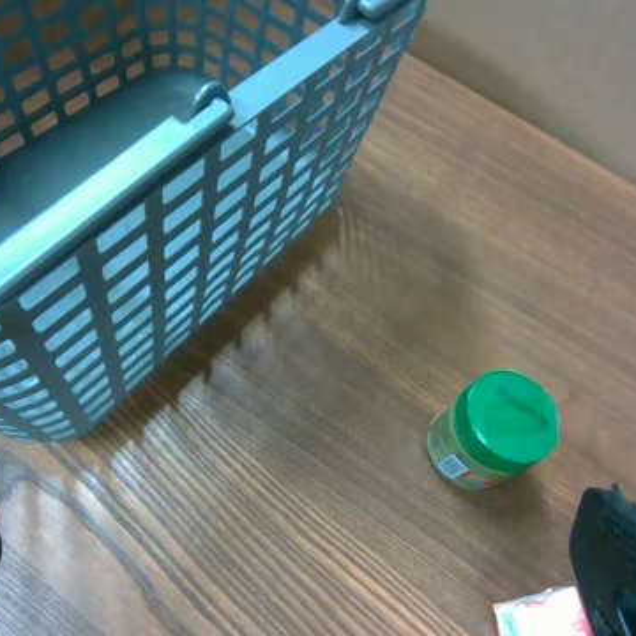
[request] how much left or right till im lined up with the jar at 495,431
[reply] For the jar at 495,431: 13.6 centimeters right.
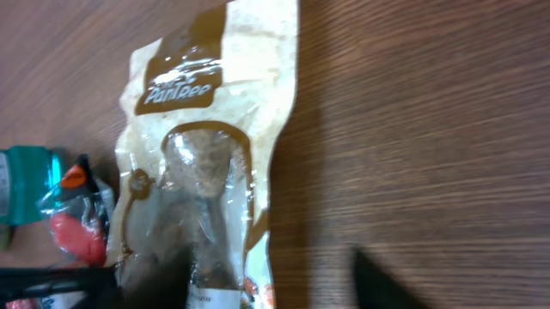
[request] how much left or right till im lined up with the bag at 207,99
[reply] For the bag at 207,99: 3.7 centimeters left.
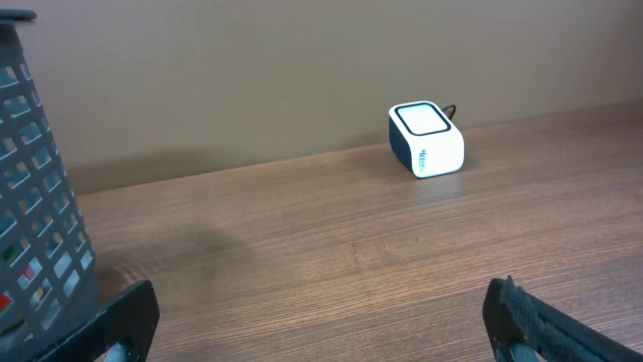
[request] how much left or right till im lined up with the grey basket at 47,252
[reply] For the grey basket at 47,252: 21.9 centimeters left.
